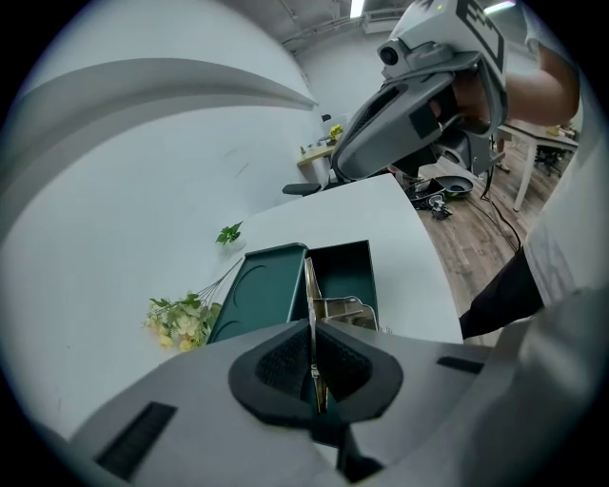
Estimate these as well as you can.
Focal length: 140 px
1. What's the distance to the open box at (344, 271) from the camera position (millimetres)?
241 millimetres
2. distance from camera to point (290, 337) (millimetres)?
77 millimetres
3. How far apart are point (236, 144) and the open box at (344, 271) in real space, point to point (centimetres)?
79.8 centimetres
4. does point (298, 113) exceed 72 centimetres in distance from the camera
yes
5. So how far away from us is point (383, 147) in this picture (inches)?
2.9 inches
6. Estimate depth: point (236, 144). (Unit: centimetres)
60.4 centimetres
